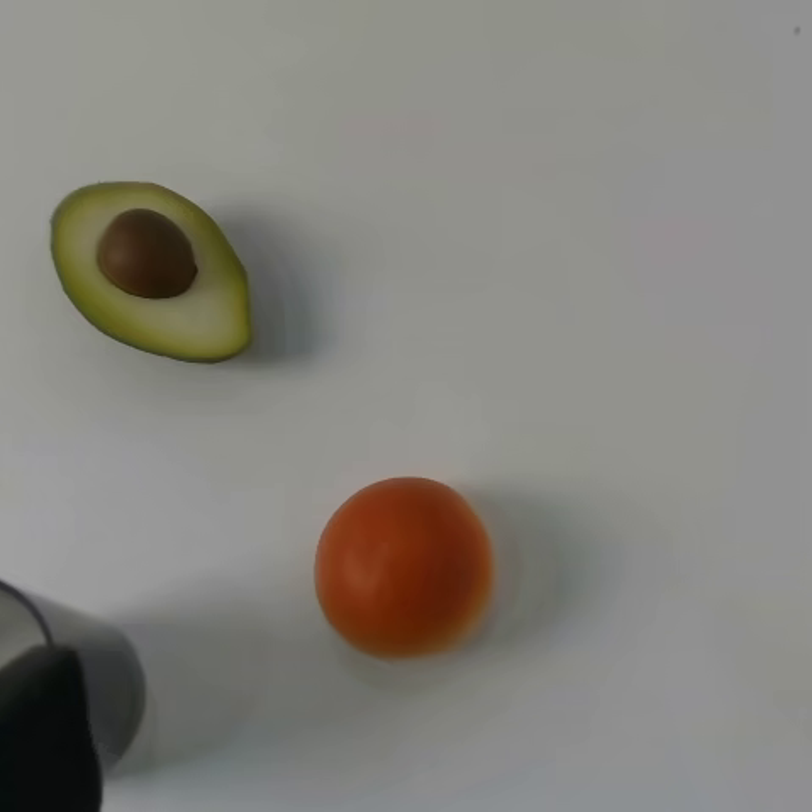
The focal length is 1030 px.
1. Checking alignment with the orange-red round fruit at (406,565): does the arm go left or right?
left
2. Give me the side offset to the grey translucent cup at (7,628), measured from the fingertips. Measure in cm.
Just about 14.0 cm left.
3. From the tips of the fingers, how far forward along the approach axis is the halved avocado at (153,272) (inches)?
About 11.9 in, forward only.
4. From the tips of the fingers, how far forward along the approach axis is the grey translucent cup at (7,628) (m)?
0.188 m in the pointing direction.
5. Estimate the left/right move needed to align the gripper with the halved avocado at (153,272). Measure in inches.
Estimate: 4.4 in left.
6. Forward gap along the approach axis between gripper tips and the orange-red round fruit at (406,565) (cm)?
21.2 cm.
